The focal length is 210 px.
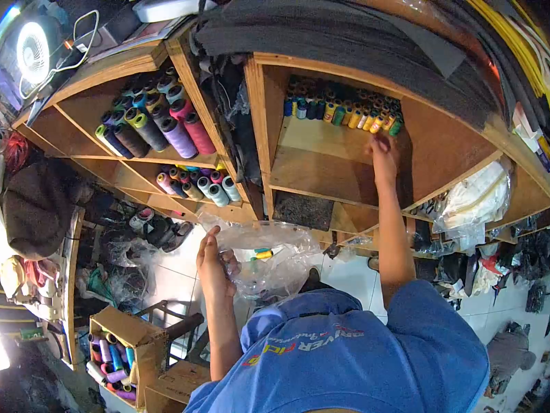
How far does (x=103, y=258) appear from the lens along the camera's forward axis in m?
1.076

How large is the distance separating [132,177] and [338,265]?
1286 millimetres

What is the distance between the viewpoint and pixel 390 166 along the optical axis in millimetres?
390

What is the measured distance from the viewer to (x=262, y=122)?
306mm

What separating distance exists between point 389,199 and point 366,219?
35.3 centimetres

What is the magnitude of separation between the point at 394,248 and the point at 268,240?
0.864 feet

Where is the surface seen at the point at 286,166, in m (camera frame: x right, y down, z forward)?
(0.027, -0.090, 0.475)

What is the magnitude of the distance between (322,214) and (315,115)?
351 millimetres

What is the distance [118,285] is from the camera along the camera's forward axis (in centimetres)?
107.6

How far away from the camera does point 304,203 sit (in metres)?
0.737

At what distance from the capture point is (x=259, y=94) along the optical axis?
0.810 feet

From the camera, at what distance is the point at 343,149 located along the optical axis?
0.481 m

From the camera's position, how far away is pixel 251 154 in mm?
419

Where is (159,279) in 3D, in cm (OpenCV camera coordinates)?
(-85.9, 54.1, 133.5)

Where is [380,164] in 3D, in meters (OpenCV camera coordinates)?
(0.219, -0.088, 0.397)

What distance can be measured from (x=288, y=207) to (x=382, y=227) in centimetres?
39.4

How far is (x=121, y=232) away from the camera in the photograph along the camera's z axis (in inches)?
45.93

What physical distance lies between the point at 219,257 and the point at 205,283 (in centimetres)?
5.2
